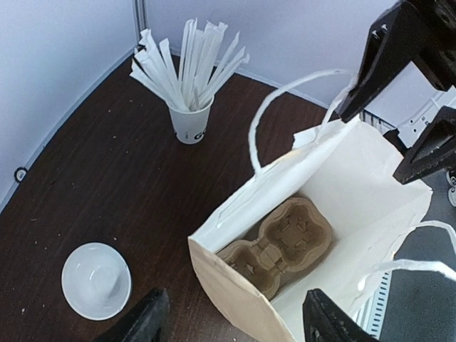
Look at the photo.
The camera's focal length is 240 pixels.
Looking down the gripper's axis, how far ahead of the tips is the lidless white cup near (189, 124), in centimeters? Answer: 36.3
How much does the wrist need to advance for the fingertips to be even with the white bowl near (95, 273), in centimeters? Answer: 17.0
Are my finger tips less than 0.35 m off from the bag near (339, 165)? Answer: Yes.
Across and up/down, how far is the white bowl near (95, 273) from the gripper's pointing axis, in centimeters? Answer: left 23.2 / down 19.3
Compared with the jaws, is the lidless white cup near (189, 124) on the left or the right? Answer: left
